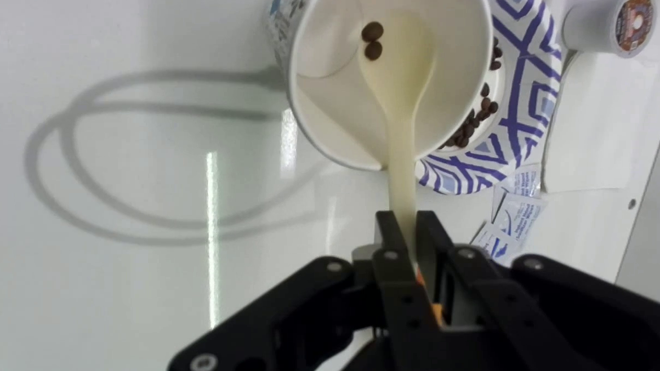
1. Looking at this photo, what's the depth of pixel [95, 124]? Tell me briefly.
I'd say 229 millimeters.
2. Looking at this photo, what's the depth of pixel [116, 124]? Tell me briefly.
I'd say 232 millimeters.
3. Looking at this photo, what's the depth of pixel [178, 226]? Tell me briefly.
I'd say 263 millimeters.
